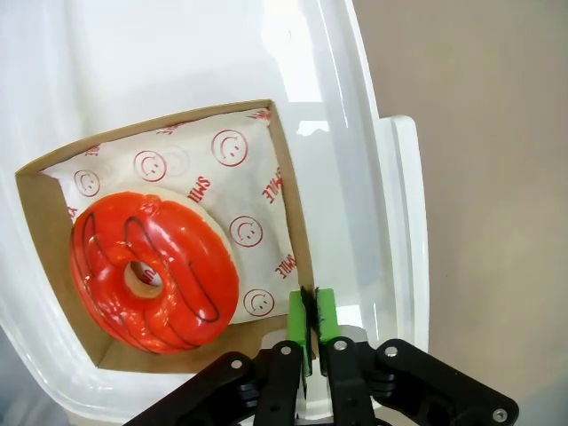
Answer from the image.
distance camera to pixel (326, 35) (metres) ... 0.132
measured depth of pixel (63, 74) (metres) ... 0.140
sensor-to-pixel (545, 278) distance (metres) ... 0.185
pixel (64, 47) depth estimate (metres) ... 0.135
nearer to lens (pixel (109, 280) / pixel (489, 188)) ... pixel (109, 280)
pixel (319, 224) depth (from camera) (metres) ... 0.162
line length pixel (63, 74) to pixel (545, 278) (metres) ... 0.353
